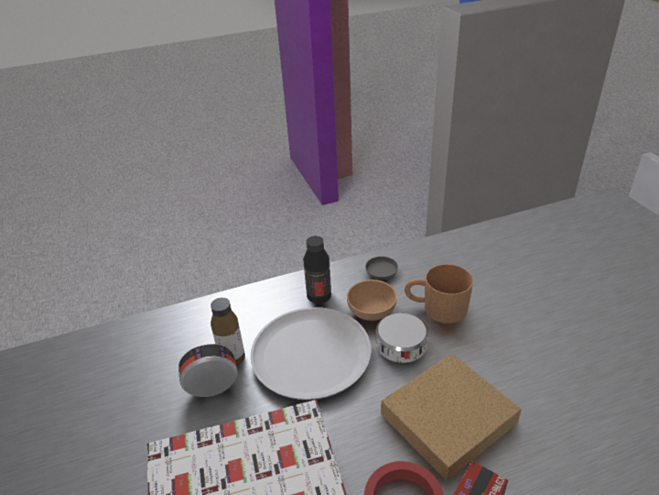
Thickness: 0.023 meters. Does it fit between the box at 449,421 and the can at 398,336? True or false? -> True
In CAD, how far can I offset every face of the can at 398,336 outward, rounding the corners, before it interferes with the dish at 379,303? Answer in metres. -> 0.011 meters
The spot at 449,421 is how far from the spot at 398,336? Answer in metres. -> 0.167 meters
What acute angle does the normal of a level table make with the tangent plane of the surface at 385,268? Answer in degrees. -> 90 degrees
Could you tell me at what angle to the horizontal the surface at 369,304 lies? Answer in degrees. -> 0 degrees
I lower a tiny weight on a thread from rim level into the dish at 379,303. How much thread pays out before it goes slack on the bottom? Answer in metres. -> 0.028 meters
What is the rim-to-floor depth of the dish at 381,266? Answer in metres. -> 0.010 meters
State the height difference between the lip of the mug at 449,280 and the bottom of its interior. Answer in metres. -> 0.063 meters
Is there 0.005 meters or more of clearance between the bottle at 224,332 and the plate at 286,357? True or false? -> True
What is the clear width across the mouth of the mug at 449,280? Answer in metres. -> 0.076 meters
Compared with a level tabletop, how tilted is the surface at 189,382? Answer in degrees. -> 90 degrees
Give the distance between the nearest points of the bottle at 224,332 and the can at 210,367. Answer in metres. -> 0.015 meters
